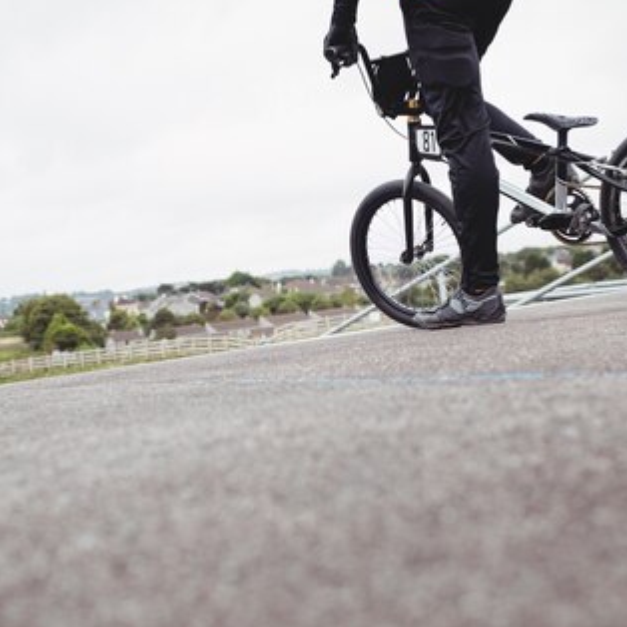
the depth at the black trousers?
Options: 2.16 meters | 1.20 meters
2.16 meters
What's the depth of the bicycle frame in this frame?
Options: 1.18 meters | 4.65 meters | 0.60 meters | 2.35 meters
2.35 meters
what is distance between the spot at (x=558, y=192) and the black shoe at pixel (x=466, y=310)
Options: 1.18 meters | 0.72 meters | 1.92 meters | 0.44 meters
0.44 meters
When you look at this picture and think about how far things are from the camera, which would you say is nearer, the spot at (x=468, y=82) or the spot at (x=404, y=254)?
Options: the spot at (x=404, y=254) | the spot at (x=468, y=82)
the spot at (x=468, y=82)
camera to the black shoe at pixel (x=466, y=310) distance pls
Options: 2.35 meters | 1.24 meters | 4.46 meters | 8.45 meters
2.35 meters
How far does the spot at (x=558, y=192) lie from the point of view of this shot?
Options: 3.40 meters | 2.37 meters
2.37 meters
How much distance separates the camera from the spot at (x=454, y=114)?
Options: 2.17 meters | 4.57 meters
2.17 meters
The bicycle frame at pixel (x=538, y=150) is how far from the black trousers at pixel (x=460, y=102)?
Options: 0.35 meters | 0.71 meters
0.35 meters
